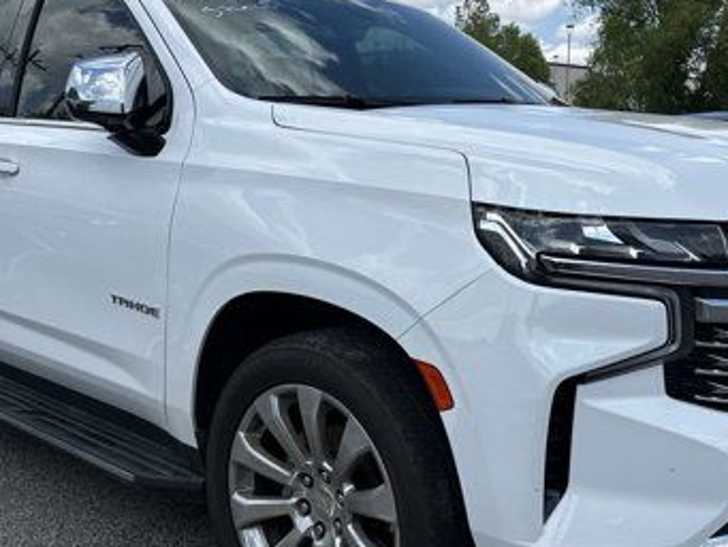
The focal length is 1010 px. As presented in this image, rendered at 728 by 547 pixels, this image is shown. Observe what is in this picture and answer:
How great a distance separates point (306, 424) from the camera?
252 cm

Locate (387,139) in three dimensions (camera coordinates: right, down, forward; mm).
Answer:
(57, -321, 2421)

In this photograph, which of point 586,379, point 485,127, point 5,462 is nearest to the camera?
point 586,379

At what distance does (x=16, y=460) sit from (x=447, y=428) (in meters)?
2.67

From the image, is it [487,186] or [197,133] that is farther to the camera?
[197,133]

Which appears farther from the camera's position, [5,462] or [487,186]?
[5,462]

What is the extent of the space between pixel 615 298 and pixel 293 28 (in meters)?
1.72

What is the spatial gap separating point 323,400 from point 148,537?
4.41 feet

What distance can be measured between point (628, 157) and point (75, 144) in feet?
5.98

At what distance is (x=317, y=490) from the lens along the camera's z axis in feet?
8.43

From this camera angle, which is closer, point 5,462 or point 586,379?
point 586,379

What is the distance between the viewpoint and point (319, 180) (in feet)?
8.16

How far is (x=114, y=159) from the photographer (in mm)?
3083

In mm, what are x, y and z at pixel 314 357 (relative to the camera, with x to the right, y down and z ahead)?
(-119, 204, 2450)

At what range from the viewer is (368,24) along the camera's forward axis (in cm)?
362

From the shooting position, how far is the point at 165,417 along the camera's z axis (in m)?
3.02

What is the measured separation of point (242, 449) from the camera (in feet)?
8.93

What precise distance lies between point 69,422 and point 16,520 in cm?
55

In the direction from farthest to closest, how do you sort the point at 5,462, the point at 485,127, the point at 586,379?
the point at 5,462 > the point at 485,127 > the point at 586,379

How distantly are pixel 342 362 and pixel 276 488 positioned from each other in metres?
0.53

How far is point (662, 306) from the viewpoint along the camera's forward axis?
2058 mm

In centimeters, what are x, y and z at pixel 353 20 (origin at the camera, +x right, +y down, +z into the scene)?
(-4, -91, 361)

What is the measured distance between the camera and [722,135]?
8.65 feet
